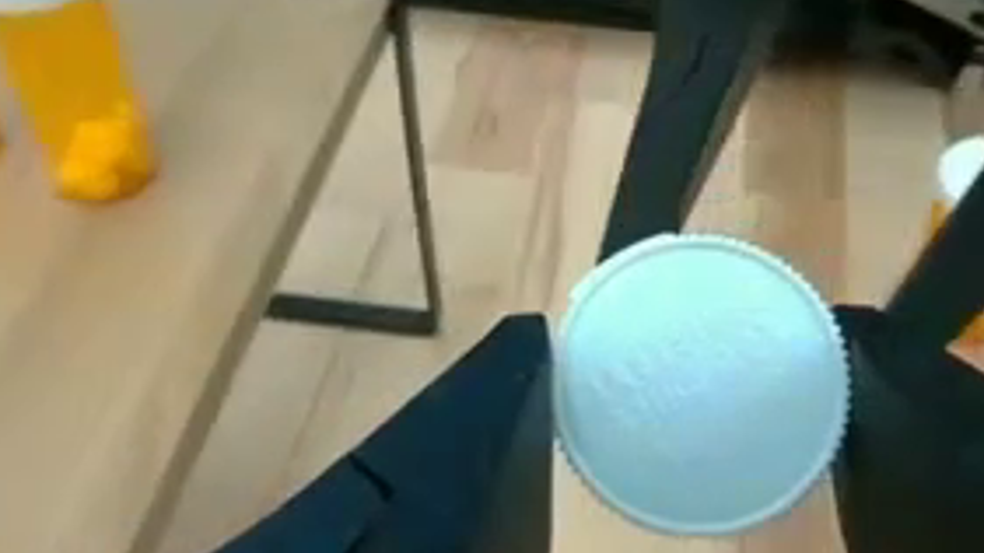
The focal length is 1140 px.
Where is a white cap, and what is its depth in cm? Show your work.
Location: (604, 400)
Endpoints: (700, 236), (700, 533)
Span in pixels = 533 − 236 = 297 px
Real span ≈ 2.5 cm
Depth = focal length × real span / span in pixels = 1140 × 2.5 / 297 = 9.6 cm
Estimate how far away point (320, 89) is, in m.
0.286
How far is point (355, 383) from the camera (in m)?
0.398
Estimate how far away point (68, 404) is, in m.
0.216
